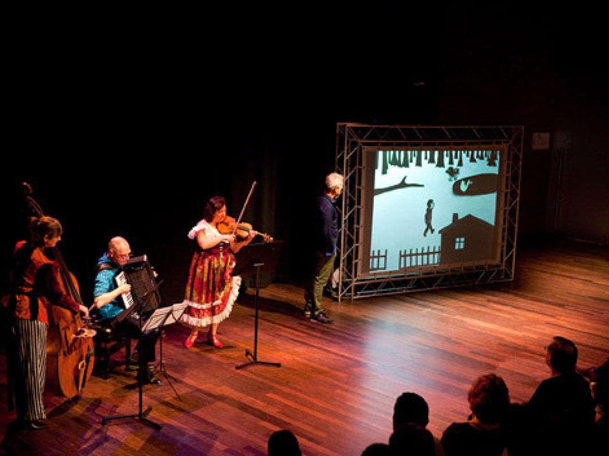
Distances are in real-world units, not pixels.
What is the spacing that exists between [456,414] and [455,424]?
6.36 feet

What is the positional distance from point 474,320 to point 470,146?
2187 mm

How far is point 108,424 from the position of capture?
5.07 meters

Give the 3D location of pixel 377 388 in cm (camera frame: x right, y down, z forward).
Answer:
(56, 123, 583)

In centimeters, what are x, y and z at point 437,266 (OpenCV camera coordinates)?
(156, 45, 889)

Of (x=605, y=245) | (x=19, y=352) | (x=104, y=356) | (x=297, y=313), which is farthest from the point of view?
(x=605, y=245)

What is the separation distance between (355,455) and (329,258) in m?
3.11

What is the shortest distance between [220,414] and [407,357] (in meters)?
1.98

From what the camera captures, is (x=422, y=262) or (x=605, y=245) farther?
(x=605, y=245)

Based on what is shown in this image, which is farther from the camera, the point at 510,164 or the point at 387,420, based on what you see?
the point at 510,164

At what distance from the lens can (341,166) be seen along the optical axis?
8.88 m

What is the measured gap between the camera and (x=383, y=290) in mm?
8735

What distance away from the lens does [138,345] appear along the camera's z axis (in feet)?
17.9

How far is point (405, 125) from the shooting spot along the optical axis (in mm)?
8079

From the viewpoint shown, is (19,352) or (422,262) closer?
(19,352)

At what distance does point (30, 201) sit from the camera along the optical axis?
463 cm

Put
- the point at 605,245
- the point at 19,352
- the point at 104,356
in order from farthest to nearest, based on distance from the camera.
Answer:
the point at 605,245 > the point at 104,356 > the point at 19,352

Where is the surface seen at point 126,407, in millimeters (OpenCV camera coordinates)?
(-1256, 1270, 5370)

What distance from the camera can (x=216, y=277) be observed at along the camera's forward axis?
6.33m

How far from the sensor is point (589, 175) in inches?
497

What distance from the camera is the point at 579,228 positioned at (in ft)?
42.0

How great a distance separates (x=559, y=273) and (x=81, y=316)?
704 centimetres

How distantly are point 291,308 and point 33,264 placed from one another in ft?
12.5
